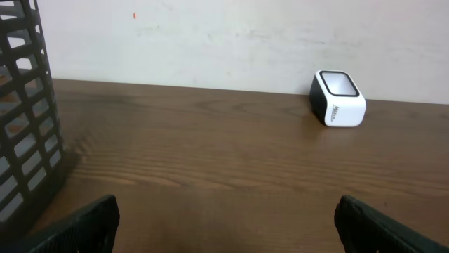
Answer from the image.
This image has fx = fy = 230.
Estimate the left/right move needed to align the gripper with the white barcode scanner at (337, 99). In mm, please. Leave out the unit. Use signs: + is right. 225
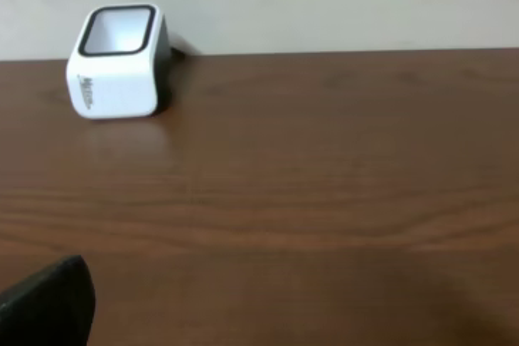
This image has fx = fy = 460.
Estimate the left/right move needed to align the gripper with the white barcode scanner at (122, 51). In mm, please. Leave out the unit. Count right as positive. -198
